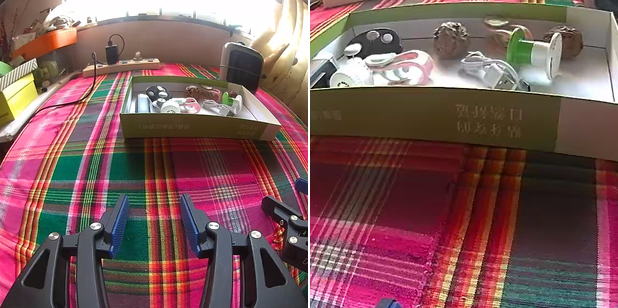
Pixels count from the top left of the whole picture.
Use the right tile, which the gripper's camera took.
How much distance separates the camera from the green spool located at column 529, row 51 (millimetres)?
211
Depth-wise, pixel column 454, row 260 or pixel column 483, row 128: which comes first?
pixel column 454, row 260
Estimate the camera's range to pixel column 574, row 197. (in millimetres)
149
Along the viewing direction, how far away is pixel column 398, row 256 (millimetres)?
136
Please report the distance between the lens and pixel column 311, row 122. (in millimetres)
200
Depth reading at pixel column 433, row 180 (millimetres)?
167
